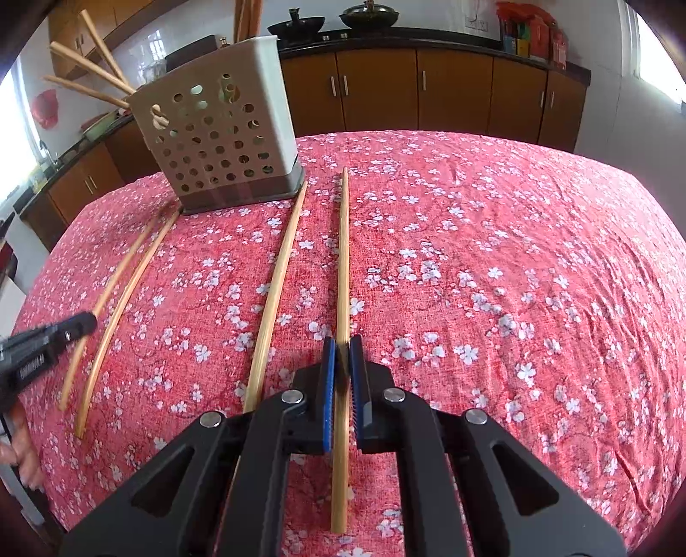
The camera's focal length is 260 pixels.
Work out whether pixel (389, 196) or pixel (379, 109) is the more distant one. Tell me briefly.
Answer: Looks like pixel (379, 109).
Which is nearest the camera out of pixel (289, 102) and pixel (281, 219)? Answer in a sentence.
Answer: Pixel (281, 219) is the nearer one.
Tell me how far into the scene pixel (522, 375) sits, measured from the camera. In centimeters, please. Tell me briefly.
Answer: 10.7cm.
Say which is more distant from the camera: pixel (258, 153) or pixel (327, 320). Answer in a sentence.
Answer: Pixel (258, 153) lies farther out.
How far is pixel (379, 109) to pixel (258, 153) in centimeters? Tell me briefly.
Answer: Just about 121.3cm.
